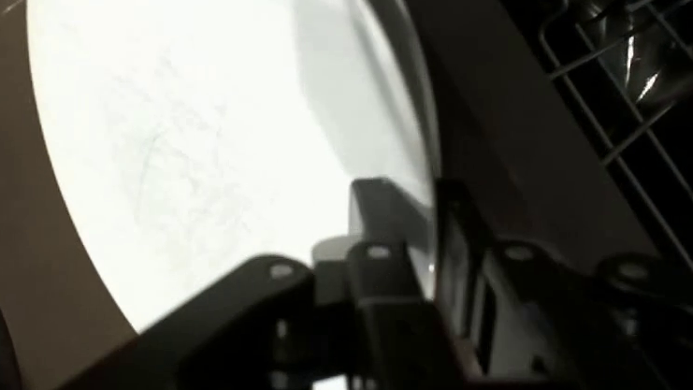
point 114,332 behind point 471,31 (depth) - 18.7 centimetres
point 129,222 vs point 272,385 nearer - point 272,385
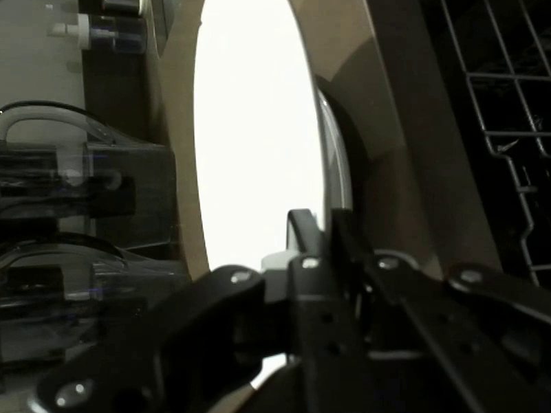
point 485,257 behind point 318,316 (depth) - 16.8 centimetres
point 23,3 vs point 500,268 nearer - point 500,268
